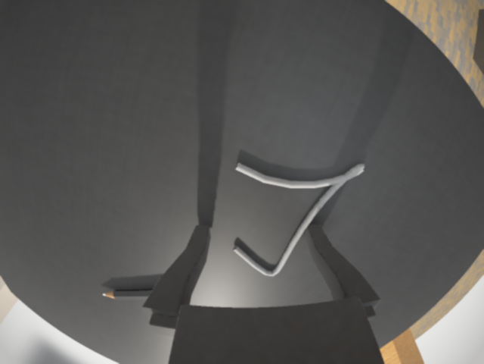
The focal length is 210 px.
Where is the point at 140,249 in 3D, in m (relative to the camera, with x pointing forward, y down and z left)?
(0.148, 0.053, 0.080)

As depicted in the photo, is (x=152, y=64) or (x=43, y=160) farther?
(x=43, y=160)

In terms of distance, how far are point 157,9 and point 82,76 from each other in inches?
2.44

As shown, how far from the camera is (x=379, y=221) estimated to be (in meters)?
0.128

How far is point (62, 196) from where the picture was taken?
133 mm

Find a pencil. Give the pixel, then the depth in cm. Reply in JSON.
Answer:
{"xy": [130, 294], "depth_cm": 16.4}

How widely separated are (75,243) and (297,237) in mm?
199

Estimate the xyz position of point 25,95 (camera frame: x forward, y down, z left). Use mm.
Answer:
(97, -70, 175)

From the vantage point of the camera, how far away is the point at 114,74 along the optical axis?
9.6 centimetres

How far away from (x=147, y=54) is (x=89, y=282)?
0.238 m

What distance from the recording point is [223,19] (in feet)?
0.276

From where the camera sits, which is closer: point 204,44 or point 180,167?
point 204,44

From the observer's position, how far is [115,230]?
0.141m

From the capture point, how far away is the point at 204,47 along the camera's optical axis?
0.298 feet

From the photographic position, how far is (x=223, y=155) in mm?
114

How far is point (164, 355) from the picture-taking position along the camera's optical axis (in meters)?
0.257
